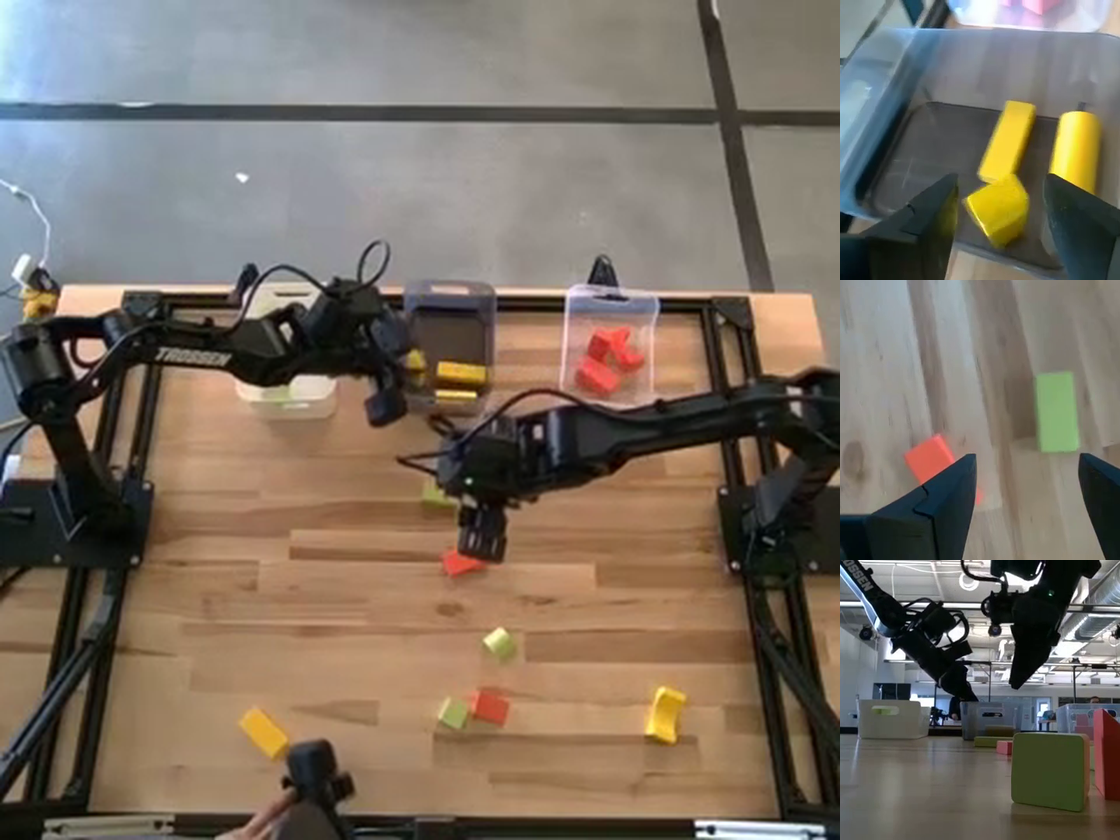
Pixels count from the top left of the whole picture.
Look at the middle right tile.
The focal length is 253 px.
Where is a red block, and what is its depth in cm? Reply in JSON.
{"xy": [933, 458], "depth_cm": 18.7}
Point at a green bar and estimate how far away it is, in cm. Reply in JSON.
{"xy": [1055, 410], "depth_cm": 19.5}
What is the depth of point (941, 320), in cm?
21.2
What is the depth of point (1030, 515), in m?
0.203
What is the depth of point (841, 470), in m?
0.199
